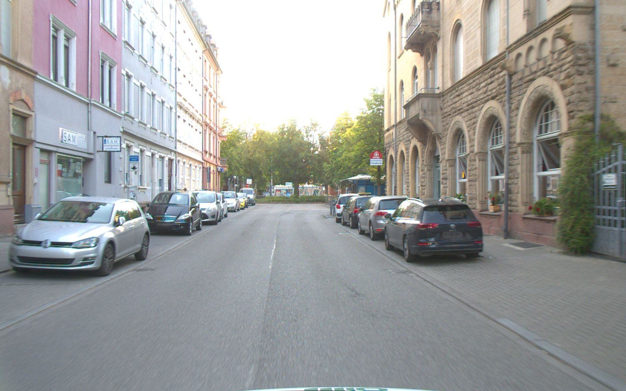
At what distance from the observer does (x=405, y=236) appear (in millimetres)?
13095

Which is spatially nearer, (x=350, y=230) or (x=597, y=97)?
(x=597, y=97)

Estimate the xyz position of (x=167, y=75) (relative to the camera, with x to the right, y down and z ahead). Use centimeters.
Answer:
(-1057, -787, 3704)

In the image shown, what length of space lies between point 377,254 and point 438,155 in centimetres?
1160

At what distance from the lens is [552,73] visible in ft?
43.2

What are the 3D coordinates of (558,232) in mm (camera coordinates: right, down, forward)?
(5614, 897, 12263)

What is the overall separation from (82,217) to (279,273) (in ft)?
16.8

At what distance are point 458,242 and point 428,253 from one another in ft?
2.34

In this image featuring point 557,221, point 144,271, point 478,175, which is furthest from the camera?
point 478,175

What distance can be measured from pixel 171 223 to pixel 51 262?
9.62 meters

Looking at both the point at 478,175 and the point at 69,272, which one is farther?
the point at 478,175

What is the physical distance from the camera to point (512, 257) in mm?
12083

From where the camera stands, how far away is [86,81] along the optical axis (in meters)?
22.0

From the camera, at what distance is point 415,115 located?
23.5m

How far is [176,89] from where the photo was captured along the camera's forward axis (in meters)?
40.2

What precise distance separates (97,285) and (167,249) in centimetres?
634

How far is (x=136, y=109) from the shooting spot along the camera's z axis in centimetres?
2937

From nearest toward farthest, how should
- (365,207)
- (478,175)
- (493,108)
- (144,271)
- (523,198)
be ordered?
1. (144,271)
2. (523,198)
3. (493,108)
4. (478,175)
5. (365,207)

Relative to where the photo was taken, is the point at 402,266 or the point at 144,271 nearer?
the point at 144,271

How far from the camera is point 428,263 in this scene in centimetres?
1230

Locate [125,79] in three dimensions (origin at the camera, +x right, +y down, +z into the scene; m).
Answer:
(-10.00, -5.60, 27.24)

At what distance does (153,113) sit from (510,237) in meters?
25.1

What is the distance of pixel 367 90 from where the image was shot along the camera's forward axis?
2000 inches
